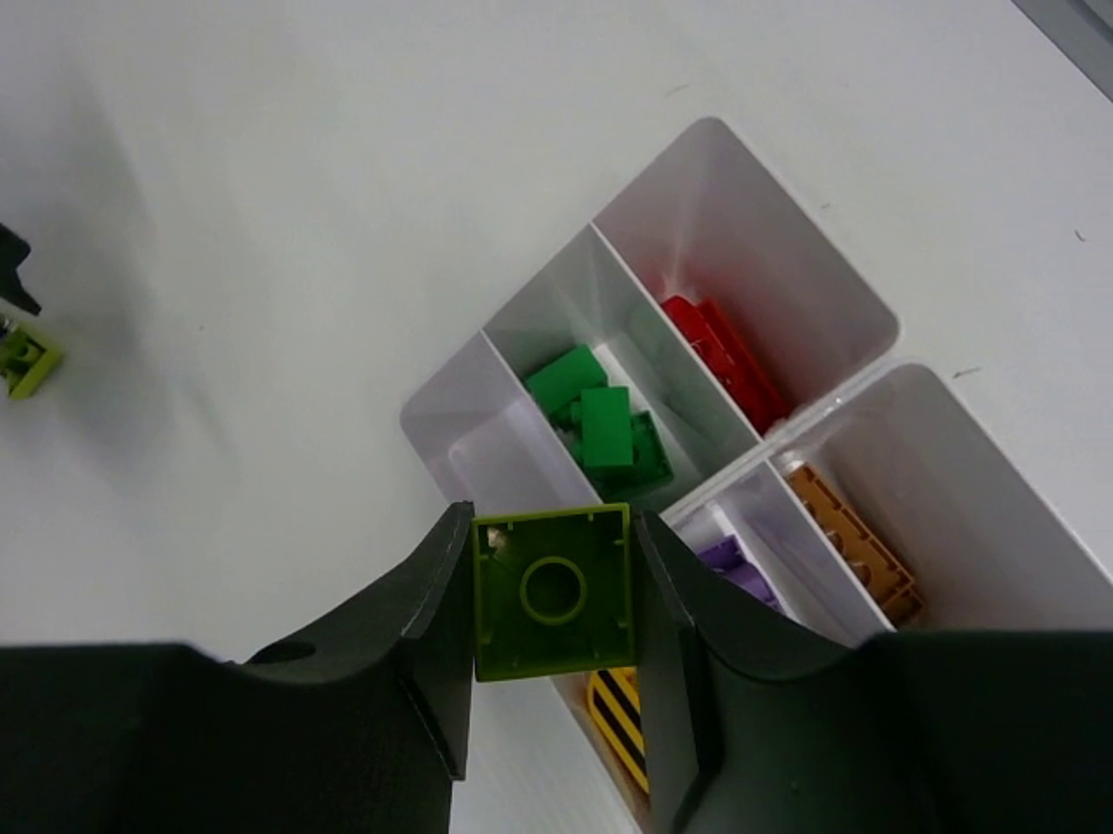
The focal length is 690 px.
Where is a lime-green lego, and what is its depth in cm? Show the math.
Pixel: (552, 593)
Edges: (550, 514), (557, 675)
Size in pixels = √((557 - 550)² + (675 - 514)²) = 161 px
True size ≈ 3.1 cm
Depth = focal length × true size / size in pixels = 690 × 3.1 / 161 = 13.3 cm
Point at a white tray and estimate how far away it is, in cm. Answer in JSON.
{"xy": [456, 381], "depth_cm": 27.1}
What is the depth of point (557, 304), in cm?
26.6
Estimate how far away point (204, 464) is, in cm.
34.0
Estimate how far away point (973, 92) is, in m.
0.351
